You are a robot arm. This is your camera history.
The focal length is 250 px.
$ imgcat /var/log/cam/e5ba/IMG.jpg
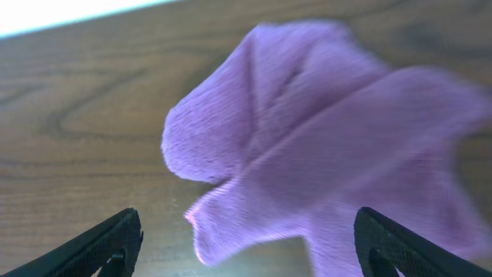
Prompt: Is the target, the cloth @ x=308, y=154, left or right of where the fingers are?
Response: Right.

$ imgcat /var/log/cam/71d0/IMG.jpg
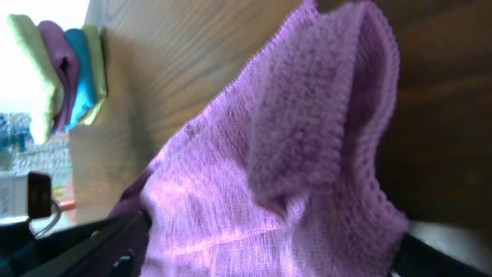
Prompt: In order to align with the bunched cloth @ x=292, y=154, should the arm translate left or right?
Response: Right.

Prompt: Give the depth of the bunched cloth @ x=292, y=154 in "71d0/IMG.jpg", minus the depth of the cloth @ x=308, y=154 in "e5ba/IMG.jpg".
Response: -9.4 cm.

